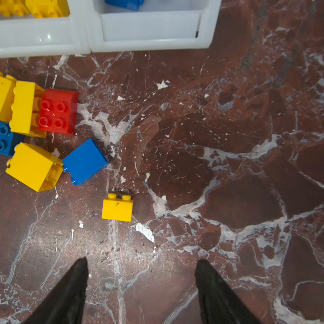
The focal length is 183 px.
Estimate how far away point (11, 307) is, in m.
0.210
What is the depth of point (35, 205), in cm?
21.2
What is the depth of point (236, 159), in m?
0.207
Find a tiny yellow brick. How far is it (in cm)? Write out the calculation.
Location: (117, 207)
Edges: (103, 205), (132, 208)
Apparent size = sqrt((132 - 103)^2 + (208 - 205)^2) = 29 px
Actual size ≈ 3.2 cm
Depth = focal length * actual size / apparent size = 183 * 3.2 / 29 = 20.2 cm
